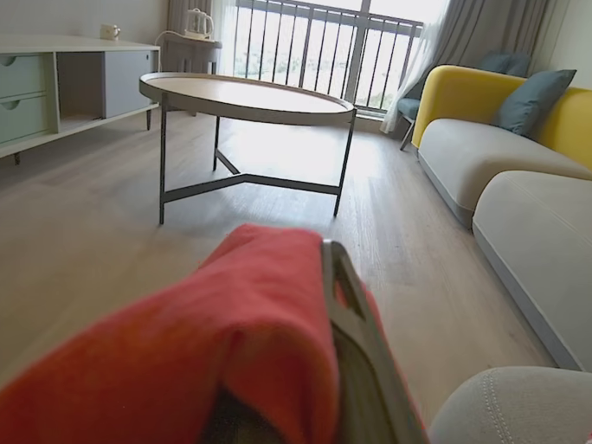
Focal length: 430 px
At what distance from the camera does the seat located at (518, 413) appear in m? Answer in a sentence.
The seat located at (518, 413) lies at roughly 0.45 m from the camera.
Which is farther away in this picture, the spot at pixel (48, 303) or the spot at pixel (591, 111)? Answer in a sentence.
For the spot at pixel (48, 303) versus the spot at pixel (591, 111), the deeper object is the spot at pixel (591, 111).
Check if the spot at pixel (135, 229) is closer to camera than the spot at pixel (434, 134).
Yes.
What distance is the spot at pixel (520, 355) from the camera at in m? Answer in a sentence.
Measured from the camera, the spot at pixel (520, 355) is 1.10 m away.
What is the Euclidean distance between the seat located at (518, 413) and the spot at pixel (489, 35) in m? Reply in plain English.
Straight-line distance, the seat located at (518, 413) to the spot at pixel (489, 35): 3.66 m.
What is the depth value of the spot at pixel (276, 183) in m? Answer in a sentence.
The distance from the camera to the spot at pixel (276, 183) is 1.73 m.
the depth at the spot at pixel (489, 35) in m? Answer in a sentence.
From the lens, the spot at pixel (489, 35) is about 3.36 m away.
